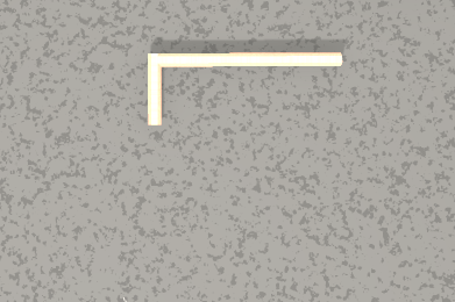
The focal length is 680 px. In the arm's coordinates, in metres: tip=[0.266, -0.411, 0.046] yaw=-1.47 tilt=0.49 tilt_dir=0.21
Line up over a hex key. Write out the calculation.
Hex key: at (224, 60)
Spot straight below the gripper: (183, 226)
Error right in the picture ≈ 0.011 m
Error up in the picture ≈ 0.060 m
Picture right, in the arm's axes = (cos(yaw), sin(yaw)) = (cos(-1.47), sin(-1.47)) = (0.101, -0.995)
Picture up, in the arm's axes = (-sin(yaw), cos(yaw)) = (0.995, 0.101)
Move = error right × picture right + error up × picture up = 0.011 × (0.101, -0.995) + 0.060 × (0.995, 0.101) = (0.061, -0.005) m
Goal = tip + move = (0.266, -0.411) + (0.061, -0.005) = (0.327, -0.416) m
Length of the move = √(0.061² + (-0.005)²) = 0.061 m
Lined up before the move (within 0.02 m)? 0.061 ≥ 0.02, so no
